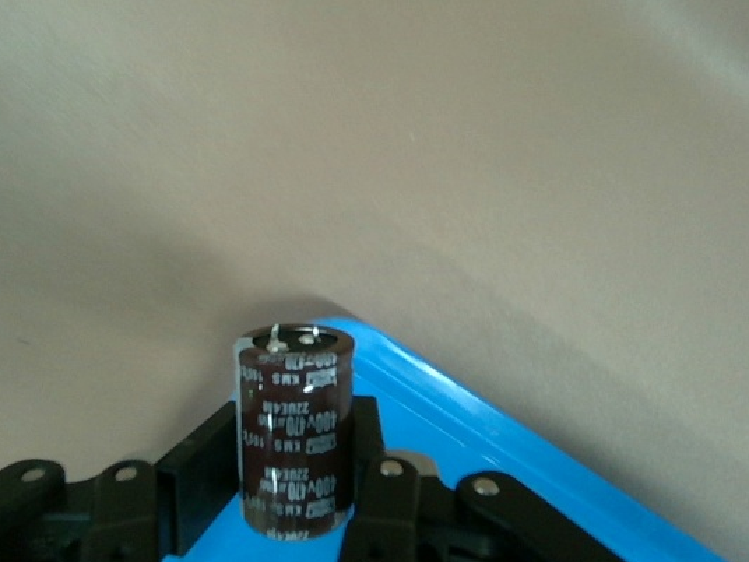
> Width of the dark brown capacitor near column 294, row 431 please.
28 millimetres
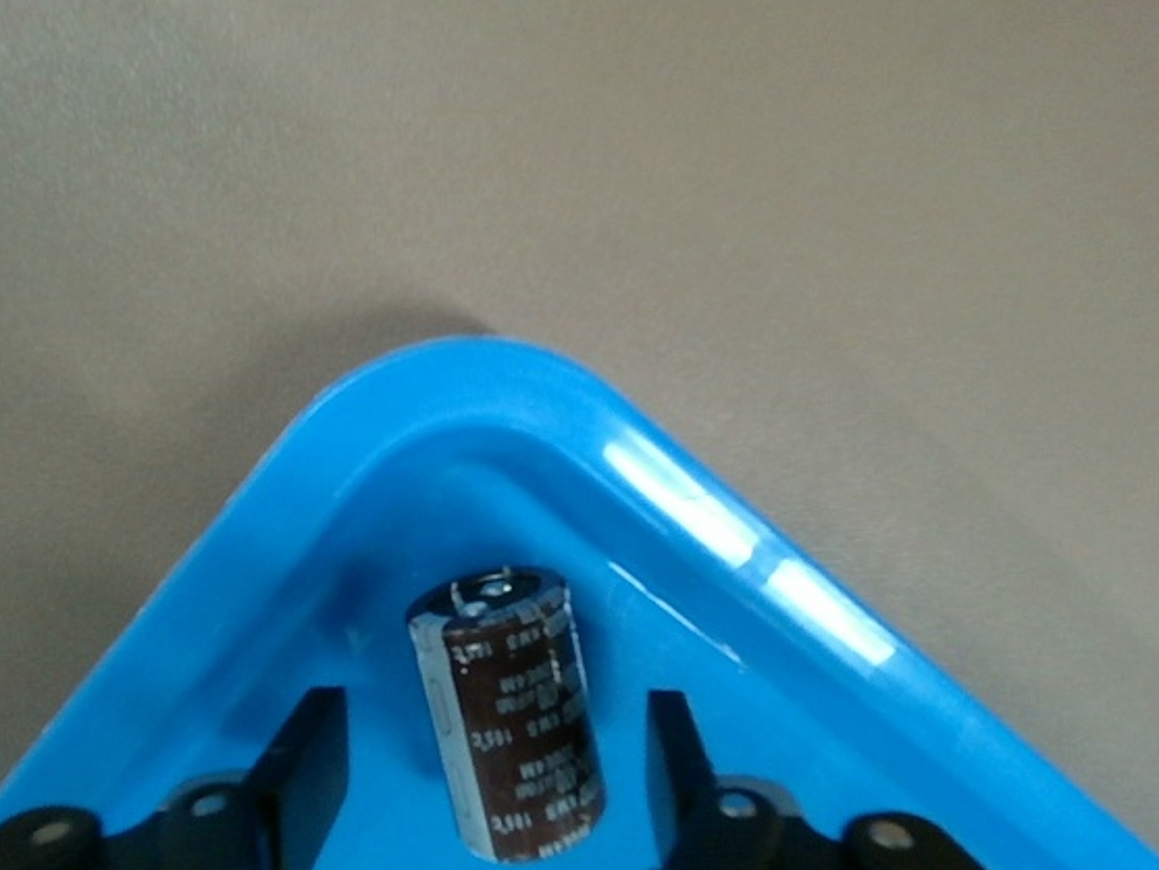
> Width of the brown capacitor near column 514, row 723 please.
27 millimetres
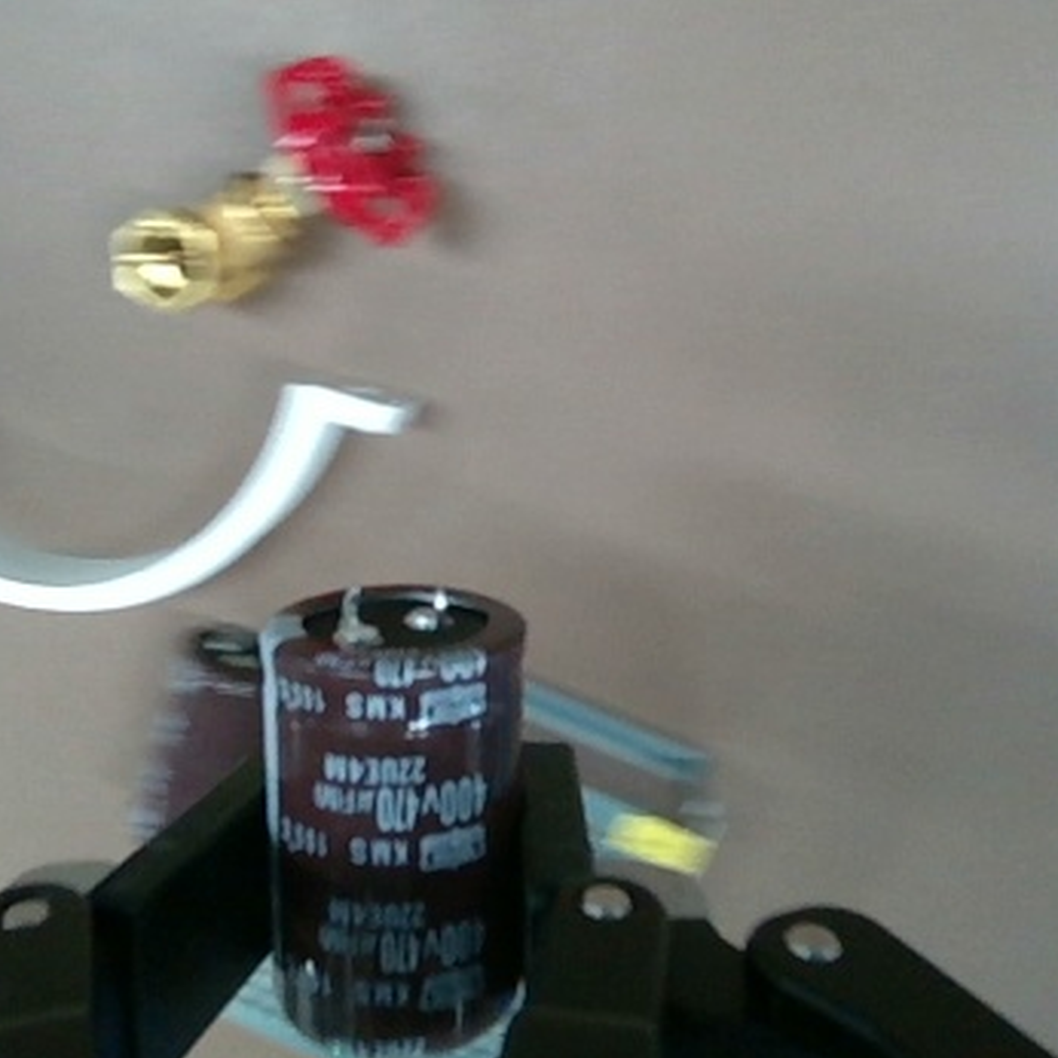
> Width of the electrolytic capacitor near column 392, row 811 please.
28 millimetres
